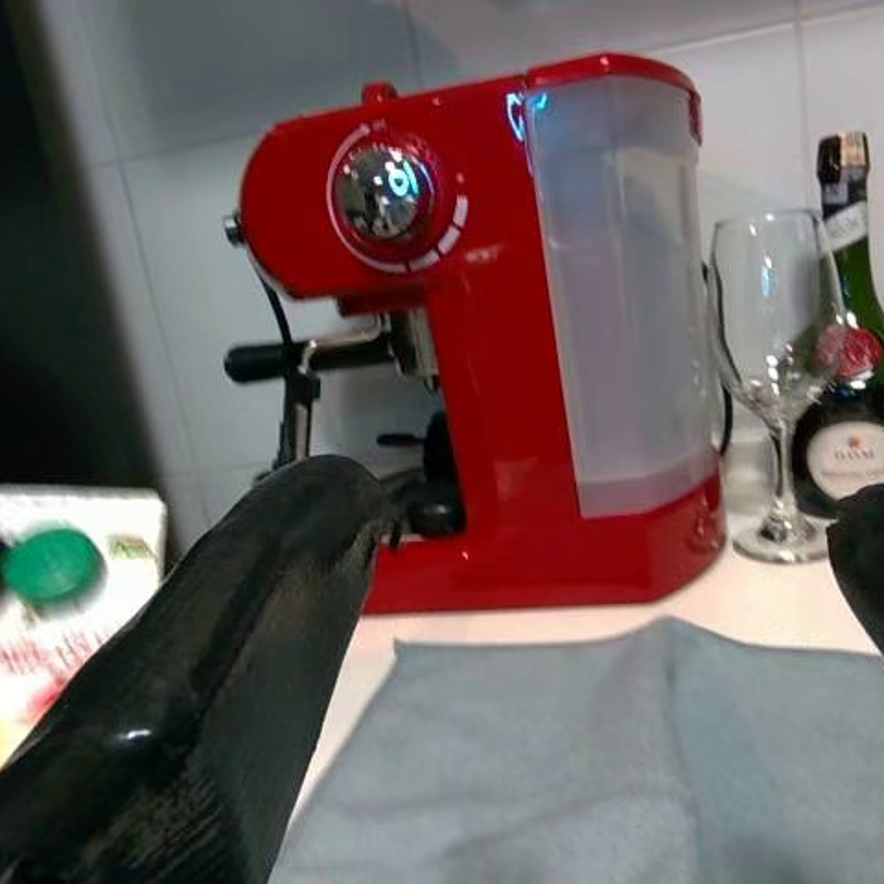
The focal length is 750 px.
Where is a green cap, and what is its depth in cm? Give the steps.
Location: (50, 566)
Opposite edges: (36, 535), (68, 598)
Apparent size = √((68 - 36)² + (598 - 535)²) = 71 px
Real size ≈ 2.6 cm
Depth = focal length × real size / apparent size = 750 × 2.6 / 71 = 27.5 cm
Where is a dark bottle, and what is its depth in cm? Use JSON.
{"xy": [860, 437], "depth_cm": 45.9}
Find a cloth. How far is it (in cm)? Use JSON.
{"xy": [669, 754], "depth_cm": 27.0}
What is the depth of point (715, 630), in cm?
36.9
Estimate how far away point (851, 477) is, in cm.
46.8
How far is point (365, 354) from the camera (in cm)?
49.5
